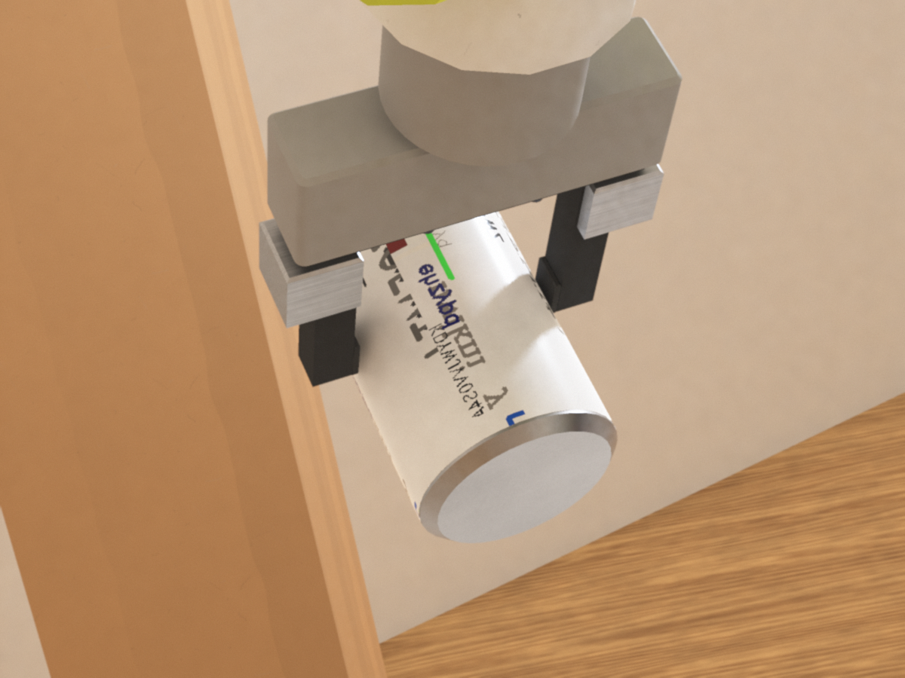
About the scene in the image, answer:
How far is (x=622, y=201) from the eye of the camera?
0.594 metres

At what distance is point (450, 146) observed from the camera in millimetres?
521

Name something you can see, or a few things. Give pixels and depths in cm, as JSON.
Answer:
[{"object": "can", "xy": [476, 384], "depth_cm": 59.0}]

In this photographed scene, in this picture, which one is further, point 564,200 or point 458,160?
point 564,200

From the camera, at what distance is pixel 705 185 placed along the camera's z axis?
129.47 inches

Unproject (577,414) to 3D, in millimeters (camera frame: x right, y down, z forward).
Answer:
(37, 22, 590)

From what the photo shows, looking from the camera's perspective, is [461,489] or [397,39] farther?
[461,489]

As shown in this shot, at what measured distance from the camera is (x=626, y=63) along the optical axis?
55.4cm

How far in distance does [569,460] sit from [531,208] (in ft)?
8.250

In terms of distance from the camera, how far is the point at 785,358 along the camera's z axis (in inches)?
135.81

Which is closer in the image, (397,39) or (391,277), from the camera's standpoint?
(397,39)

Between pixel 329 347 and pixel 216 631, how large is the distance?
2.812 feet

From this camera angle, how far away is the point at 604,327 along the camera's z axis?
126.90 inches

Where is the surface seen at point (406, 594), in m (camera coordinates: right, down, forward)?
(-0.071, 0.398, 3.100)

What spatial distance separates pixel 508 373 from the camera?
0.591 meters

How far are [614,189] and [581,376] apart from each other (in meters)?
0.059

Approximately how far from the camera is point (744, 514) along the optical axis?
3266 mm

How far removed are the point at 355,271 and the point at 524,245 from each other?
2.551 meters
